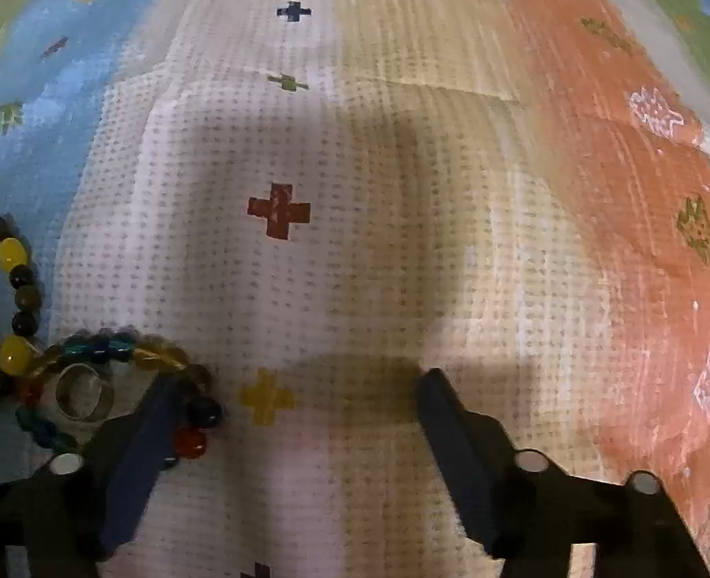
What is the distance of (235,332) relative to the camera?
0.119 m

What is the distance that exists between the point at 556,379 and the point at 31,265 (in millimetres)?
188

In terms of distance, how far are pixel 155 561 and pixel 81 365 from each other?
0.066 meters

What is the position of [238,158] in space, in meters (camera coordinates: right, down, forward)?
(-0.040, -0.045, 0.136)

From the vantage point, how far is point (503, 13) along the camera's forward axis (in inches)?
7.04

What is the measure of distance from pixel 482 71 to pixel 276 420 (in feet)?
0.520

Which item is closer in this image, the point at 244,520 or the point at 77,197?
the point at 244,520

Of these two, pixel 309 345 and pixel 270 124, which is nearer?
pixel 309 345

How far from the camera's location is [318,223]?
5.15 inches

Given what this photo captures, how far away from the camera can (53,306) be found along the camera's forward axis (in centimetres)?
11.8

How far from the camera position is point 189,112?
0.142 m

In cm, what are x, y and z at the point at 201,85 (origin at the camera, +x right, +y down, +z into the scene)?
(-6.0, -8.2, 14.7)

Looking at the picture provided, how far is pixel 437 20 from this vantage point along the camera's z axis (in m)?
0.170

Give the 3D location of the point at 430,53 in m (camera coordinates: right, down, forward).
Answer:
(0.035, -0.100, 0.160)

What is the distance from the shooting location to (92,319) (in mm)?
118

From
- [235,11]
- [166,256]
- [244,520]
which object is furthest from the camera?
[235,11]

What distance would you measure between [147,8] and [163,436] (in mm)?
210

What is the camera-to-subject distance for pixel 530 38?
17.4 cm

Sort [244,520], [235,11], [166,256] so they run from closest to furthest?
[244,520], [166,256], [235,11]

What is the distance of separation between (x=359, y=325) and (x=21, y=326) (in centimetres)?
11.6

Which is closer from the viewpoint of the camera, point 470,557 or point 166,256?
point 470,557

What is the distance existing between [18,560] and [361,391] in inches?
5.51

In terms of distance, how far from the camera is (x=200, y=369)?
0.377ft
